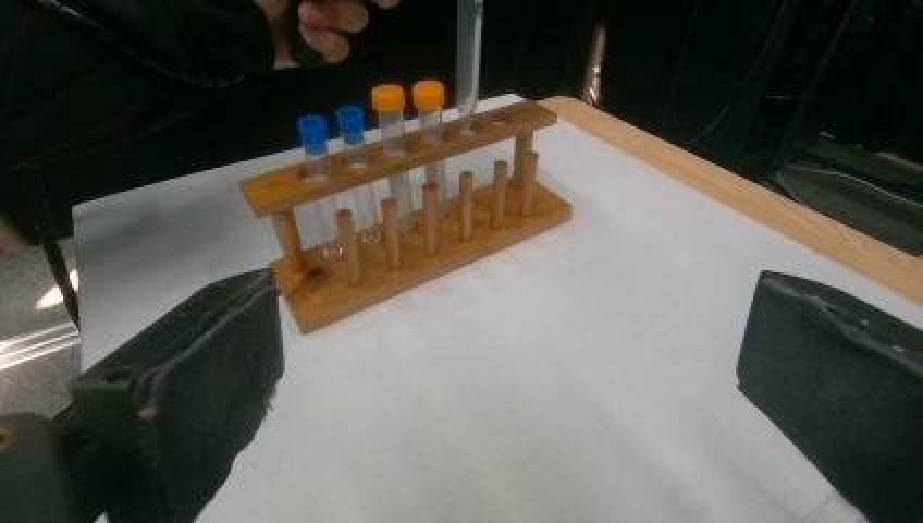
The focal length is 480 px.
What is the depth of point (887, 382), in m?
0.061
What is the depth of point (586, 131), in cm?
54.4
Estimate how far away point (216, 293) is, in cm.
7.6
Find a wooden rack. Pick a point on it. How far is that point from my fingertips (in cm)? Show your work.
Where the fingertips would meet: at (498, 288), depth ≈ 11.2 cm
Wooden rack: at (501, 212), depth ≈ 36.8 cm
Ahead = object depth − fingertip depth = 36.8 − 11.2 = 25.6 cm
Right of the fingertips ≈ 2.3 cm
Down from the fingertips ≈ -4.4 cm
Total distance = √(ahead² + right² + down²) = √(25.6² + 2.3² + (-4.4)²) = 26.1 cm
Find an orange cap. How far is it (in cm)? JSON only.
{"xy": [427, 88], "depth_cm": 31.2}
